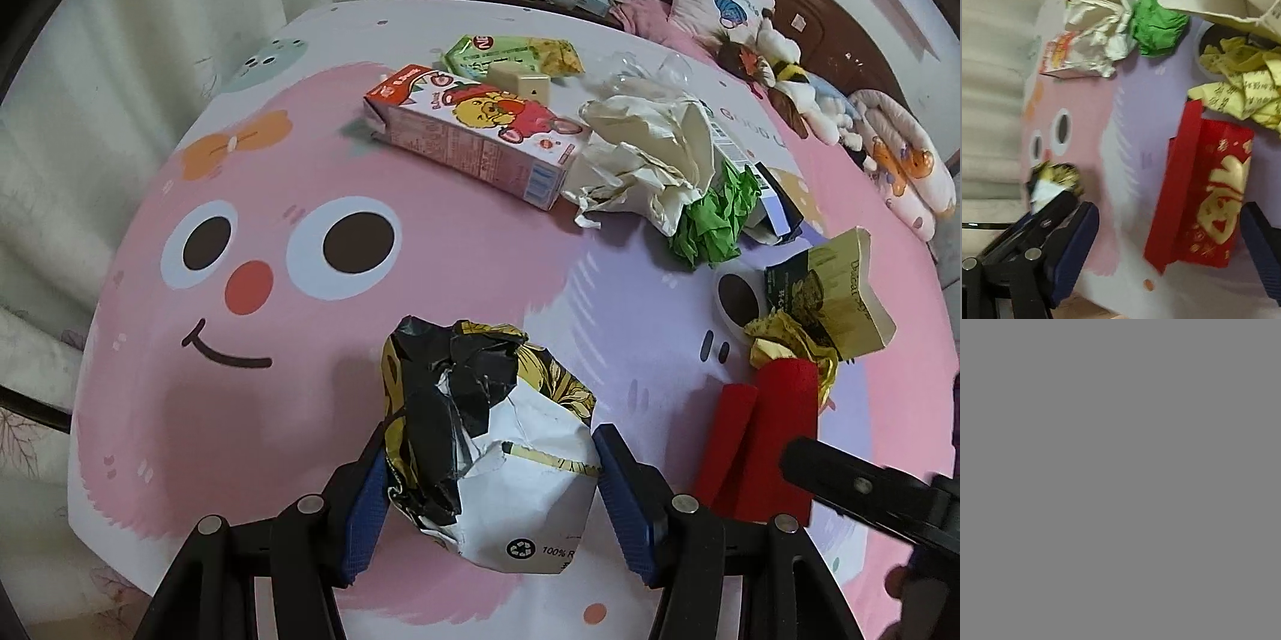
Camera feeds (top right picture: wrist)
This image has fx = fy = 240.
From the camera, how far is the red packet @ (1202, 190)? Roughly 0.122 metres from the viewpoint.
From the camera, how far is the point at (1008, 34)? Roughly 0.523 metres from the viewpoint.
From the camera, how far is the point at (1124, 163)? Roughly 0.223 metres from the viewpoint.
From the camera, how far is the point at (988, 143)? Roughly 0.503 metres from the viewpoint.
From the camera, how far is the point at (1224, 36)? Roughly 0.146 metres from the viewpoint.
From the camera, how far is the point at (1256, 233)? Roughly 0.084 metres from the viewpoint.
How far into the scene is the point at (1042, 4), counting from the camera? Somewhere near 0.588 metres.
How far away does the point at (968, 144) sit from the point where this was shot? The camera is 0.470 metres from the point at (968, 144).
